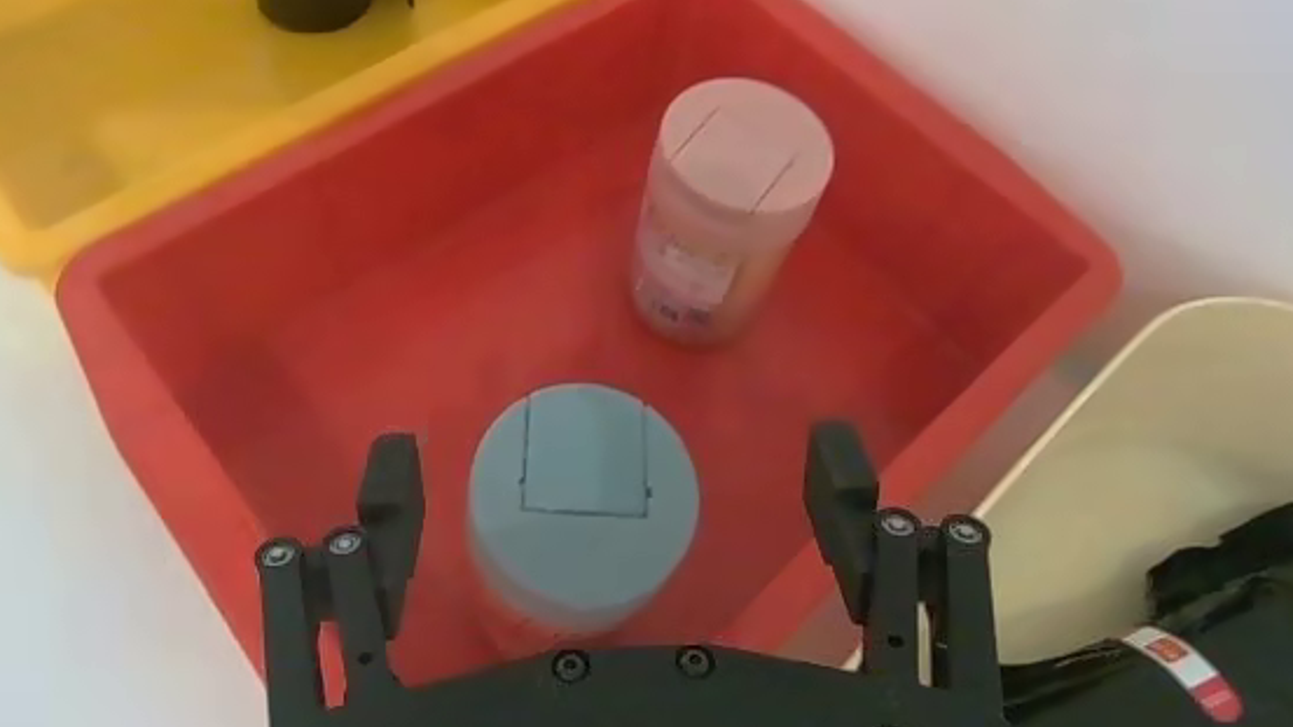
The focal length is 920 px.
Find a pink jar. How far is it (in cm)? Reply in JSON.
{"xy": [725, 213], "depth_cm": 24.7}
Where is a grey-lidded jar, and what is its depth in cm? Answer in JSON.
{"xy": [578, 494], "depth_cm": 19.4}
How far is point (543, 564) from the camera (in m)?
0.186
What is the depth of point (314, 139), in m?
0.259
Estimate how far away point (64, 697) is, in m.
0.241
